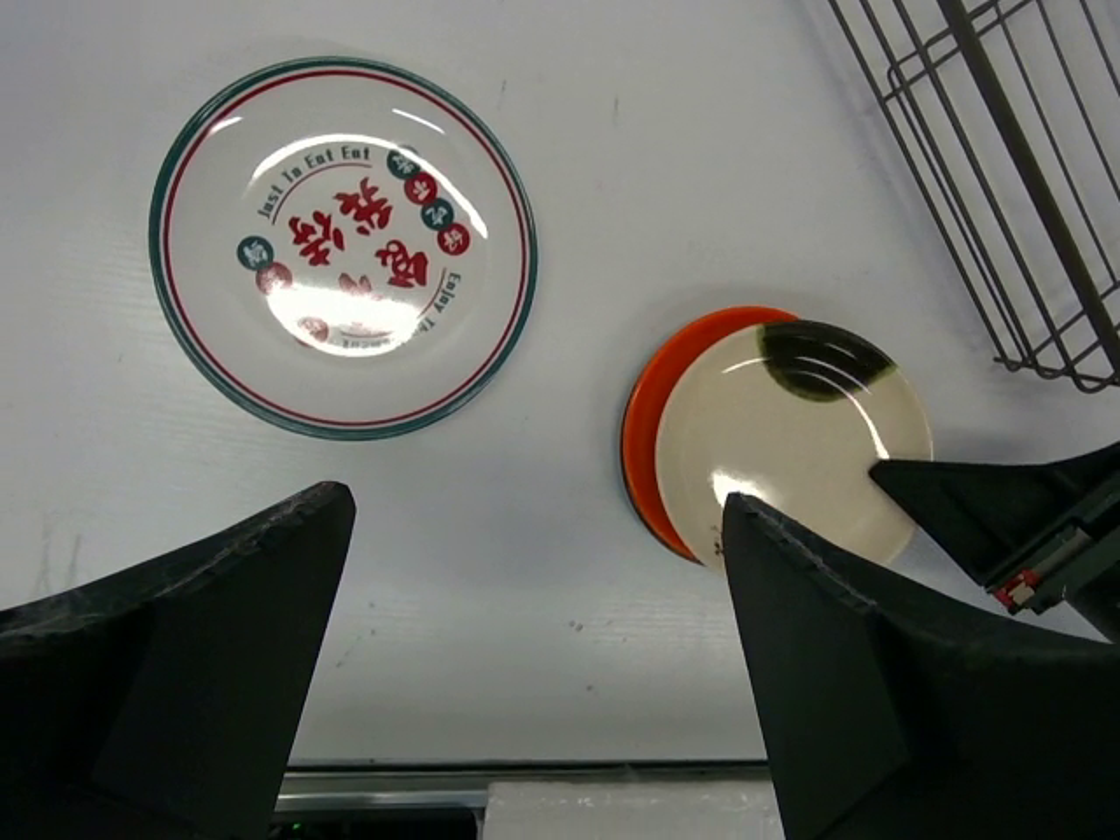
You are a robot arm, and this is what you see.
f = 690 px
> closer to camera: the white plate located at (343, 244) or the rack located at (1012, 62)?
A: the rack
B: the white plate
B: the white plate
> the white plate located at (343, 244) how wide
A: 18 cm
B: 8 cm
A: 18 cm
